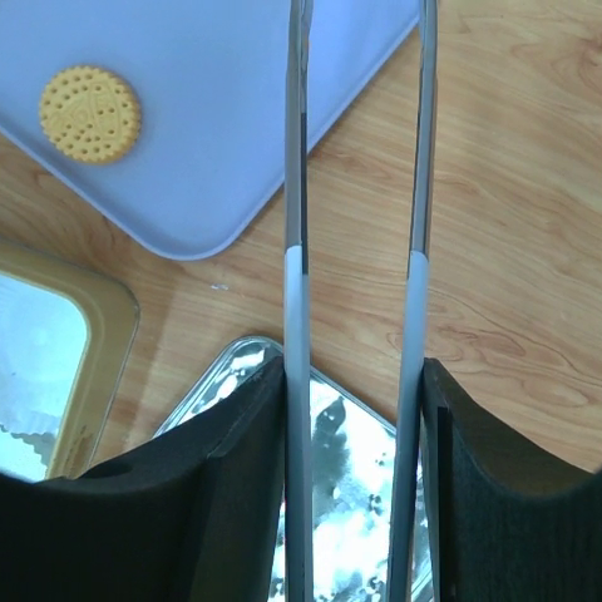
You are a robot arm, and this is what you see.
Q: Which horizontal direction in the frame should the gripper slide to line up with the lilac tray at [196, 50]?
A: Left.
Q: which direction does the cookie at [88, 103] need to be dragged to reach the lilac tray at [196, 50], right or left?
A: Right.
